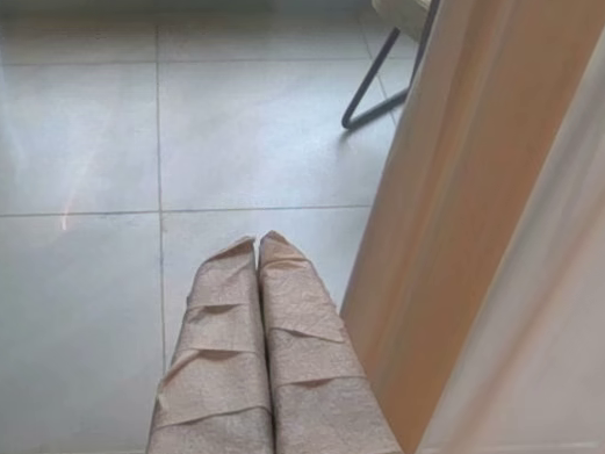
[INFO] depth at the surface at (246, 184): 1.64 m
[INFO] depth difference (the surface at (224, 60) farther than the surface at (56, 163)): 0.30 m
[INFO] the surface at (106, 442) observed depth: 1.21 m
[INFO] greater camera distance (the surface at (223, 5), the surface at (53, 136)): the surface at (223, 5)
